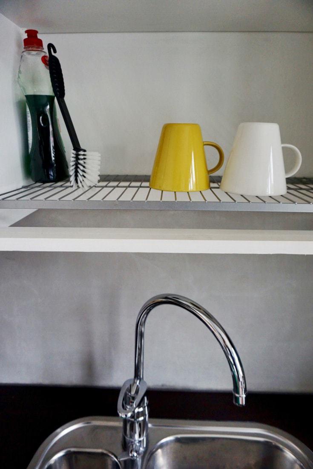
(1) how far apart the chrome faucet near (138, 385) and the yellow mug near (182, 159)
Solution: Best guess: 16.2 inches.
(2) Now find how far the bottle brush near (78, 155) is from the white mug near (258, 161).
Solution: About 10.7 inches, straight-line.
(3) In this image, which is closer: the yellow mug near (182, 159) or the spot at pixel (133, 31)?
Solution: The yellow mug near (182, 159) is closer.
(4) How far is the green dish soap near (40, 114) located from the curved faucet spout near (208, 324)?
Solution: Around 17.0 inches.
